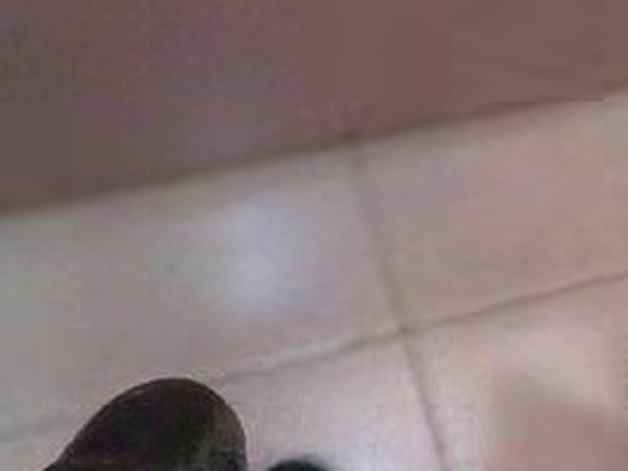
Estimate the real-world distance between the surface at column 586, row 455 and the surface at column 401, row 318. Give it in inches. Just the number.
6.3
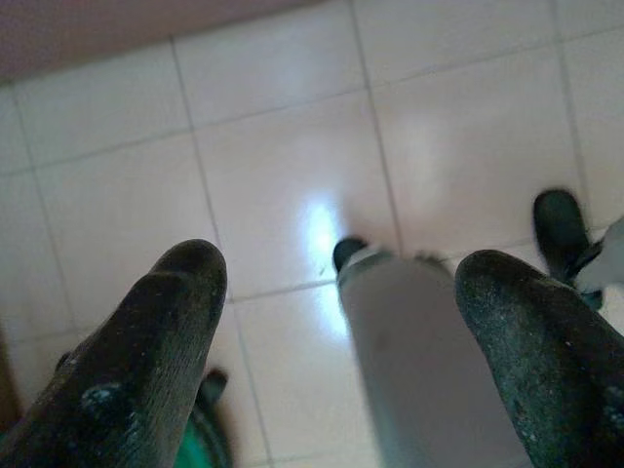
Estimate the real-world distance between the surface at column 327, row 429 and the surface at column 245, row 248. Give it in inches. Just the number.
13.3
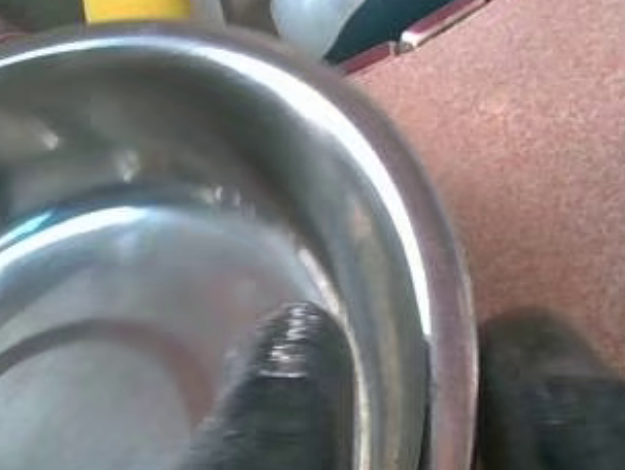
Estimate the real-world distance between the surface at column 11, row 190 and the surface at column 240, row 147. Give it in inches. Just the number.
2.3
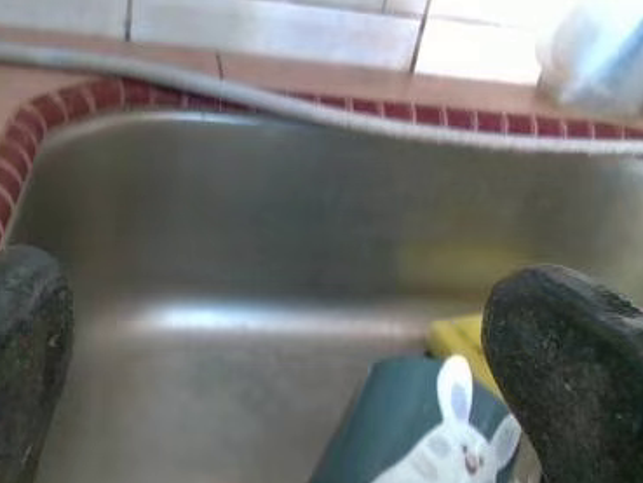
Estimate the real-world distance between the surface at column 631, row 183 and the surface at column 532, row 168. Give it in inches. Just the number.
2.4
